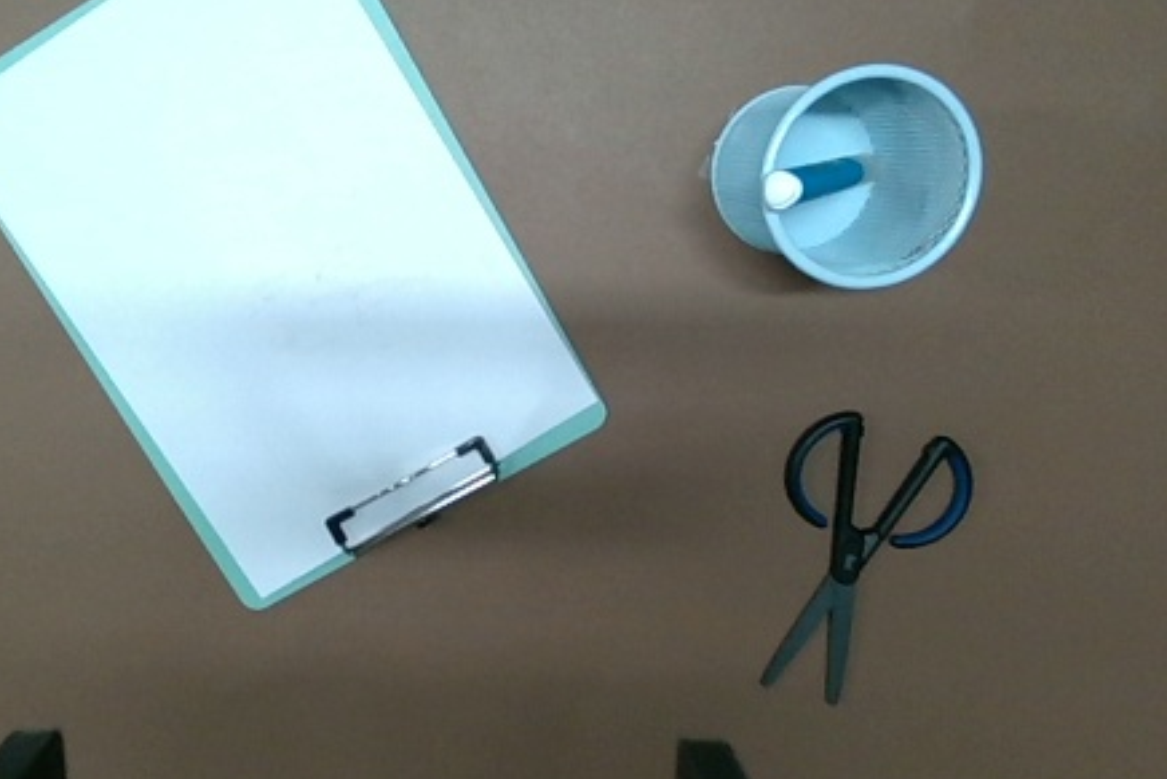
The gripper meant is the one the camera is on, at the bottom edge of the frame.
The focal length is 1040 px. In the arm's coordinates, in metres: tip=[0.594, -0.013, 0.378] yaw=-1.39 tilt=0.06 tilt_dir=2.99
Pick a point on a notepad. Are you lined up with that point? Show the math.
Notepad: pixel (218, 161)
Going straight down, the gripper lands at: (435, 375)
Gap right in the image ≈ -0.106 m
Gap up in the image ≈ 0.109 m
Image right, in the arm's axes = (cos(yaw), sin(yaw)) = (cos(-1.39), sin(-1.39)) = (0.180, -0.984)
Image up, in the arm's axes = (-sin(yaw), cos(yaw)) = (0.984, 0.180)
Move = gap right · image right + gap up · image up = -0.106 · (0.180, -0.984) + 0.109 · (0.984, 0.180) = (0.088, 0.124) m
Goal = tip + move = (0.594, -0.013) + (0.088, 0.124) = (0.682, 0.111) m
Length of the move = √(0.088² + 0.124²) = 0.152 m
Lined up (within 0.02 m)? 0.152 ≥ 0.02, so no
